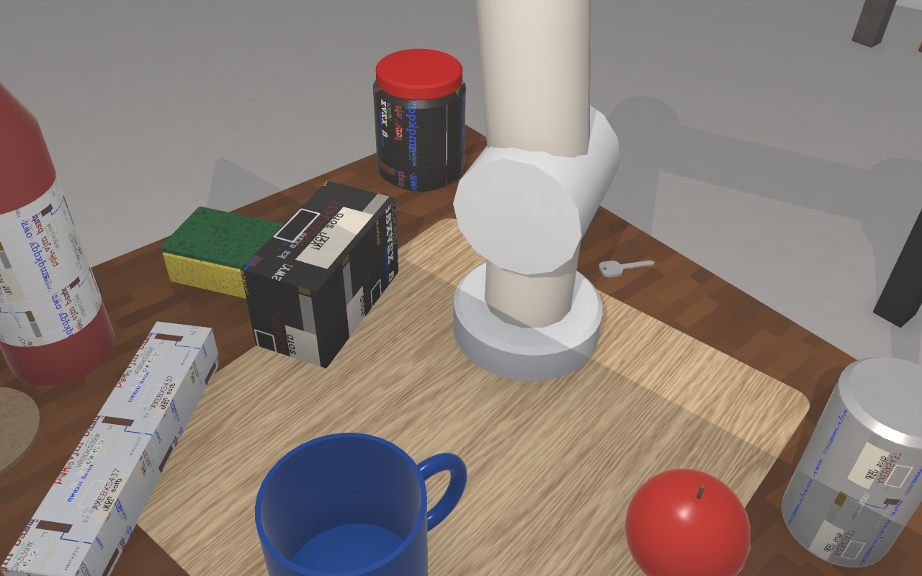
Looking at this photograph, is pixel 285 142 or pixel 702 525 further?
pixel 285 142

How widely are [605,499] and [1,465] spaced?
39.8 cm

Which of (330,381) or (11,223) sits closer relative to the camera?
(11,223)

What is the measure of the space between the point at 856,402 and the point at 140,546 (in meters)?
0.42

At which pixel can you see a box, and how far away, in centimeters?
(322, 273), 57.1 centimeters

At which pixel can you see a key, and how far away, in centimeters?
(618, 268), 70.3 centimeters

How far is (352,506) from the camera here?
0.49m

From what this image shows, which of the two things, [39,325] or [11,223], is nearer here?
[11,223]

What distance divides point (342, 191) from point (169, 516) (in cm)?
27.7

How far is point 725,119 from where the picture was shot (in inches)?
92.66

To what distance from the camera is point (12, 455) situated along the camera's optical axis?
21.24 inches

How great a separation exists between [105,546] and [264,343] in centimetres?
19.2

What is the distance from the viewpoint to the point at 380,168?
2.611ft

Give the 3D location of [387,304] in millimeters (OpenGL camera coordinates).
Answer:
(-60, -13, -664)

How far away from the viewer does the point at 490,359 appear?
1.949 ft

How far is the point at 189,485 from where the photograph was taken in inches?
20.73

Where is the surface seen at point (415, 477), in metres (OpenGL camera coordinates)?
(-0.024, -0.101, -0.433)

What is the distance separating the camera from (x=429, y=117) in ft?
2.41

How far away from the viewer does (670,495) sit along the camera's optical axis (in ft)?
1.49
